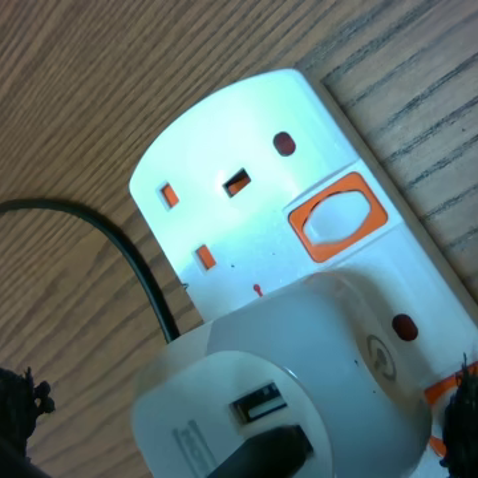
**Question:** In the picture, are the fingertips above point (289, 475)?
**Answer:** yes

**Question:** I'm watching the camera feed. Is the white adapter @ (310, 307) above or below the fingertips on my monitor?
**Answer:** above

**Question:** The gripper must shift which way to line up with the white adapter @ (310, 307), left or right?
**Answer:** right

